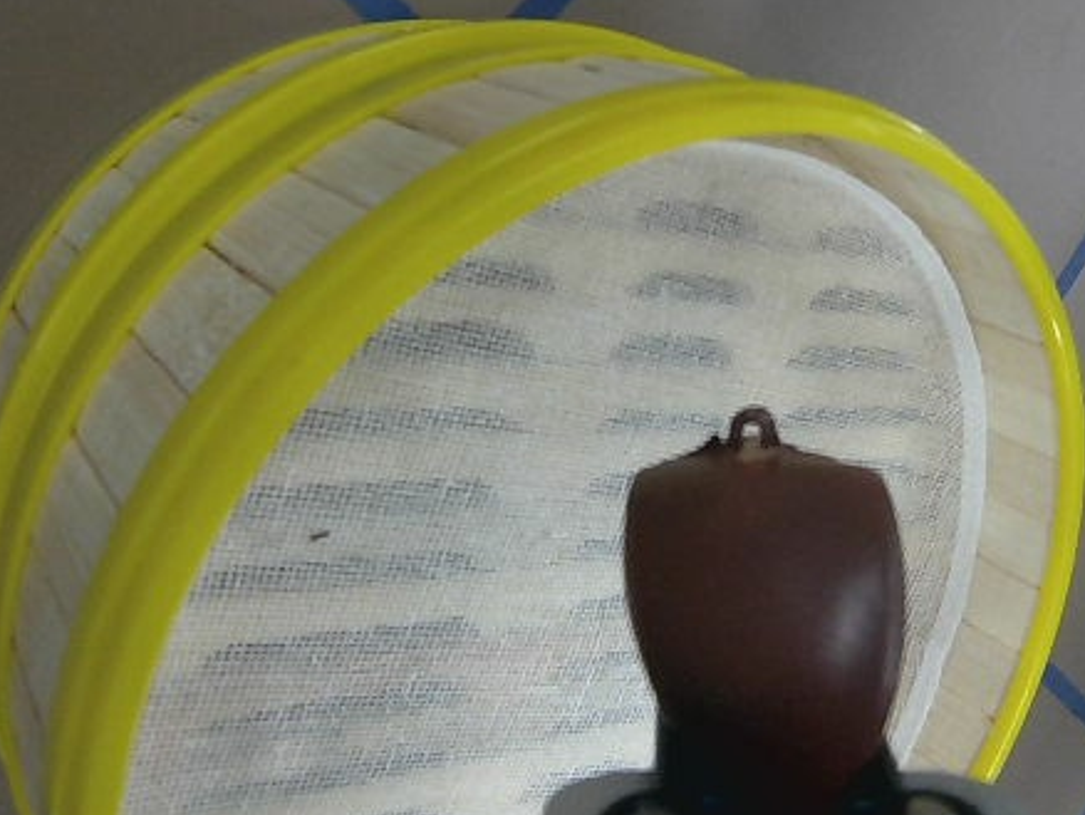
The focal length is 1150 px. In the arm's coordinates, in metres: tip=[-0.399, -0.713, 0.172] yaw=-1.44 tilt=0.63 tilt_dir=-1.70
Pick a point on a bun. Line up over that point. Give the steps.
Bun: at (766, 583)
Where the gripper would land: (508, 534)
Error right in the picture: about -0.011 m (measured parallel to the ground, though from here the point appears right of the landing spot)
Error up in the picture: about 0.031 m (measured parallel to the ground, though from here the point appears below the landing spot)
Picture right, in the arm's axes = (cos(yaw), sin(yaw)) = (cos(-1.44), sin(-1.44)) = (0.130, -0.991)
Picture up, in the arm's axes = (-sin(yaw), cos(yaw)) = (0.991, 0.130)
Move = error right * picture right + error up * picture up = -0.011 * (0.130, -0.991) + 0.031 * (0.991, 0.130) = (0.029, 0.015) m
New position = tip + move = (-0.399, -0.713) + (0.029, 0.015) = (-0.370, -0.698) m
Distance to move = sqrt(0.029^2 + 0.015^2) = 0.033 m
Lined up before the move (within 0.02 m)? 0.033 >= 0.02, so no
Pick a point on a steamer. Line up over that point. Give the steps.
Steamer: at (120, 707)
Where the gripper would land: (508, 534)
Error right in the picture: about -0.073 m
Error up in the picture: about 0.004 m
Picture right, in the arm's axes = (cos(yaw), sin(yaw)) = (cos(-1.44), sin(-1.44)) = (0.130, -0.991)
Picture up, in the arm's axes = (-sin(yaw), cos(yaw)) = (0.991, 0.130)
Move = error right * picture right + error up * picture up = -0.073 * (0.130, -0.991) + 0.004 * (0.991, 0.130) = (-0.006, 0.073) m
New position = tip + move = (-0.399, -0.713) + (-0.006, 0.073) = (-0.405, -0.640) m
Distance to move = sqrt((-0.006)^2 + 0.073^2) = 0.073 m
Lined up before the move (within 0.02 m)? 0.073 >= 0.02, so no
